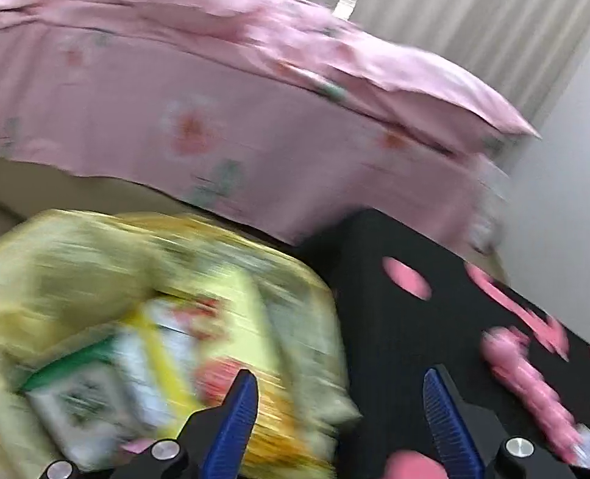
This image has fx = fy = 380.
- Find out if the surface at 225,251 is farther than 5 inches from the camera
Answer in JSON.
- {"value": true}
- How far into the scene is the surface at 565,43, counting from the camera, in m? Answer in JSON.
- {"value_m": 1.629}
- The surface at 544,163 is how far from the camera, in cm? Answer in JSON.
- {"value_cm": 166.8}
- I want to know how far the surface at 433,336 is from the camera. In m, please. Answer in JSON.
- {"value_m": 0.285}
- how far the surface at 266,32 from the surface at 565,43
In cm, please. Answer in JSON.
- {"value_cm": 218.5}
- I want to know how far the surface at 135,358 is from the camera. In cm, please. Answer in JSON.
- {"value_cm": 21.0}
